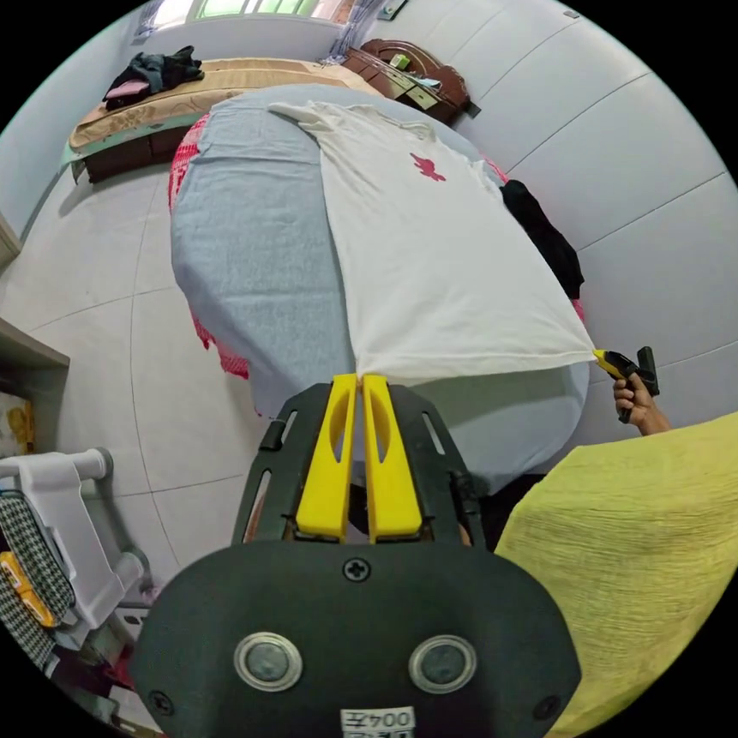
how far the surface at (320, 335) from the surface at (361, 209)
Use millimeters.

about 244 mm

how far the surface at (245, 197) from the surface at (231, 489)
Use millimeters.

about 1084 mm

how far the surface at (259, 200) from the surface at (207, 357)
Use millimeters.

about 920 mm

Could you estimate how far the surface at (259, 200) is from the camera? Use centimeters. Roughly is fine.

about 28 cm

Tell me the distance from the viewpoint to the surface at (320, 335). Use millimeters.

about 271 mm

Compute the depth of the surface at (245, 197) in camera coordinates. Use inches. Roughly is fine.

about 11 in

